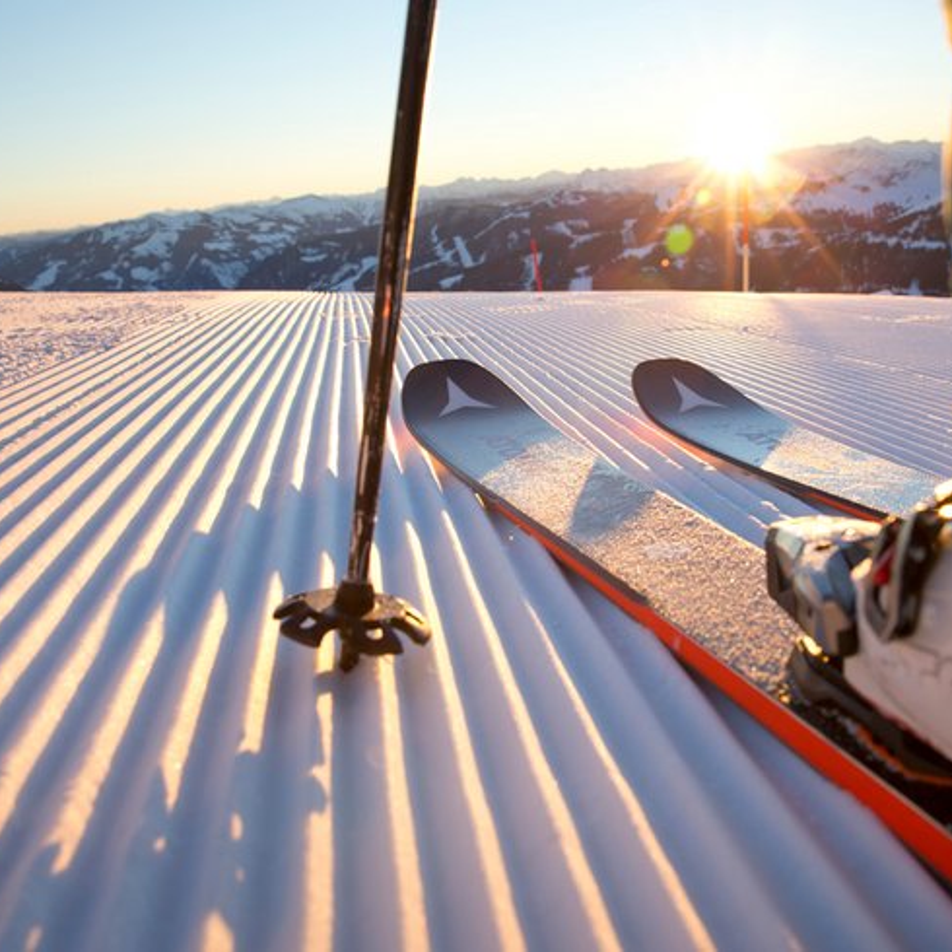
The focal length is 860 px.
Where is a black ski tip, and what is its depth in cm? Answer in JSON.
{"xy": [453, 391], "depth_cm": 86.3}
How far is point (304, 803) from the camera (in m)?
0.364
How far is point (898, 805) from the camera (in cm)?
34.7
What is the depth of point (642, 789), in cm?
37.2
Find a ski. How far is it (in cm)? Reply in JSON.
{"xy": [772, 442], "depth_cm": 78.5}
